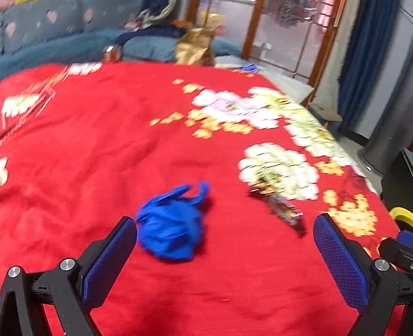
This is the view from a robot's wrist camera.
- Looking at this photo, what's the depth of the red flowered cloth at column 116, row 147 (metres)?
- 0.246 metres.
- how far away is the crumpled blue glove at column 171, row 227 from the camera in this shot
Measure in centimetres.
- About 16.5 centimetres.
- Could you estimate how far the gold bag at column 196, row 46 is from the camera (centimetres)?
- Depth: 83.8 centimetres.
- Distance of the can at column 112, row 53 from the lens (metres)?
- Depth: 0.624 metres.
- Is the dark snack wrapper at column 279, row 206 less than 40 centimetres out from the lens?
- yes
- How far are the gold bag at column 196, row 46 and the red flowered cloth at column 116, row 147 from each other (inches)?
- Around 30.5 inches, point to point.
